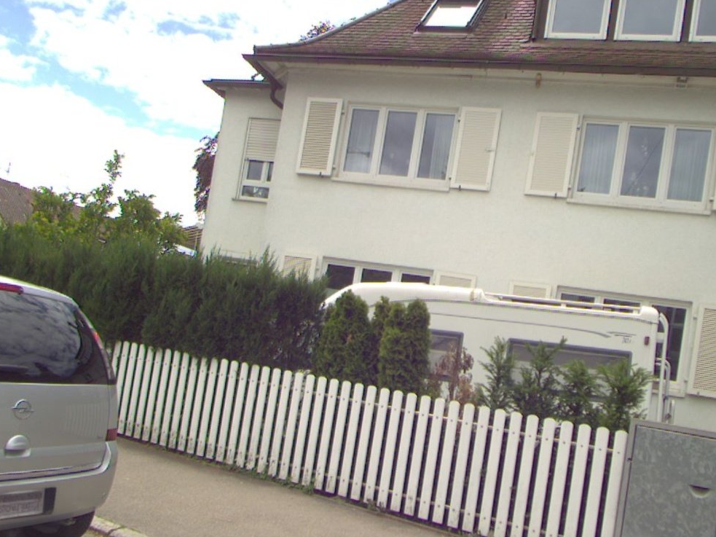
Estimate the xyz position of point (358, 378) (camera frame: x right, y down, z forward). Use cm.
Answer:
(0, 102, 689)

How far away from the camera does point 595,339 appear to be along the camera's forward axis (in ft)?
28.2

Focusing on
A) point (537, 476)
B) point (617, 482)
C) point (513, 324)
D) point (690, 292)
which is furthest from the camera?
point (690, 292)

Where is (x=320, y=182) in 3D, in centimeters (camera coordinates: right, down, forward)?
(-70, -156, 1396)

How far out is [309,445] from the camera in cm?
714

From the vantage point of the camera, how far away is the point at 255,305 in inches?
292

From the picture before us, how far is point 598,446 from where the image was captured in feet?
18.4

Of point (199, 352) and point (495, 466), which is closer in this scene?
point (495, 466)

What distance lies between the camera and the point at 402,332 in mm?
6631

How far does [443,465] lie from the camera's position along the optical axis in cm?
629

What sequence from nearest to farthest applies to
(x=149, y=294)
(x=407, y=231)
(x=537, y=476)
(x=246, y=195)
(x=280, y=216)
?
(x=537, y=476) < (x=149, y=294) < (x=407, y=231) < (x=280, y=216) < (x=246, y=195)

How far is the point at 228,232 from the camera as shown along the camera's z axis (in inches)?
618

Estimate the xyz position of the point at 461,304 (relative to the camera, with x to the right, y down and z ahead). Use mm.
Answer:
(1343, 449, 9275)

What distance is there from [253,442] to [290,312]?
141 cm

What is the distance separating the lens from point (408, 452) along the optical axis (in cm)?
617

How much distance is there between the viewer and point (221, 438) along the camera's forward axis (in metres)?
7.86

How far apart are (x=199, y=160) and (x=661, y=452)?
3307 centimetres

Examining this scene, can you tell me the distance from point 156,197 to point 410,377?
6.81 m

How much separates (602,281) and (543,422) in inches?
270

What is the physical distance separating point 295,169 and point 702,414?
844cm

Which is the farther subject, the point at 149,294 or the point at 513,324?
the point at 513,324

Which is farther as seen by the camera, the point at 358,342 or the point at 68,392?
the point at 358,342

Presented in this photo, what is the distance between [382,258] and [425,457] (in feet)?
24.2
